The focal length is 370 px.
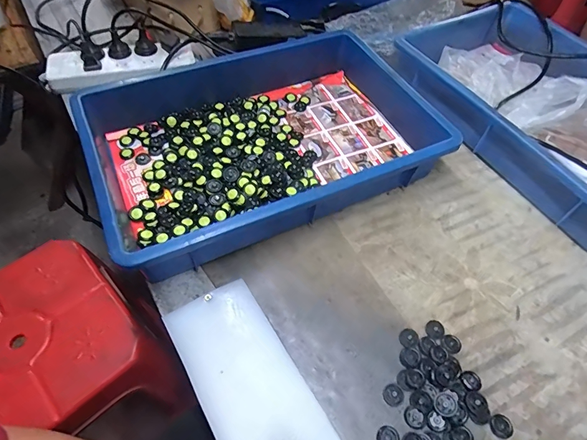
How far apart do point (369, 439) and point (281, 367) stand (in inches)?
4.04

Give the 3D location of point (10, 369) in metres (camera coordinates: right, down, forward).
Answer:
(-0.383, 0.203, 0.500)

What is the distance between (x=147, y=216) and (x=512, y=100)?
22.43 inches

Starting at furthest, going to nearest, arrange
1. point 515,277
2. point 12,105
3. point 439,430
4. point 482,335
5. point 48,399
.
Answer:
point 12,105 > point 48,399 > point 515,277 > point 482,335 > point 439,430

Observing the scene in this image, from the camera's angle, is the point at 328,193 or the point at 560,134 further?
the point at 560,134

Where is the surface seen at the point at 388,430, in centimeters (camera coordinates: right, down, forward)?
(8.7, 19.4, 34.0)

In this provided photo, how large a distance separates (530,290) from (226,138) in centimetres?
42.9

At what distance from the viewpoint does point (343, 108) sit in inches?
23.34

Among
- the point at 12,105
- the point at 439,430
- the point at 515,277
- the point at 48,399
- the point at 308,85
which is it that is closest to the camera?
the point at 439,430

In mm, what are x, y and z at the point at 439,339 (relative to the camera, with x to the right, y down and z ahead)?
(155, 128, 393)

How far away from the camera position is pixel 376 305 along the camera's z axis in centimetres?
41.6

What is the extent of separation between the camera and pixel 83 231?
3.822ft

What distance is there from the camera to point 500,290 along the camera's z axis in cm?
43.4

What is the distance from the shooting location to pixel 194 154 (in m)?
0.503

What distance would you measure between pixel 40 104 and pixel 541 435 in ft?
4.680

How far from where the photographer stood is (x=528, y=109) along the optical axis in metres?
0.551

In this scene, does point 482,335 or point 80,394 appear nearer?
point 482,335

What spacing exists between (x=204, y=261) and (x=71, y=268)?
0.317 metres

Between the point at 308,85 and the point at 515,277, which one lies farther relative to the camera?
the point at 308,85

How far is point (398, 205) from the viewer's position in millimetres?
497

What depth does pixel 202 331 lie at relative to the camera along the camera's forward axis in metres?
0.375

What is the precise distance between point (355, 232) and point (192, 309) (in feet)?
0.713

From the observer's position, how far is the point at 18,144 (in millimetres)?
1271
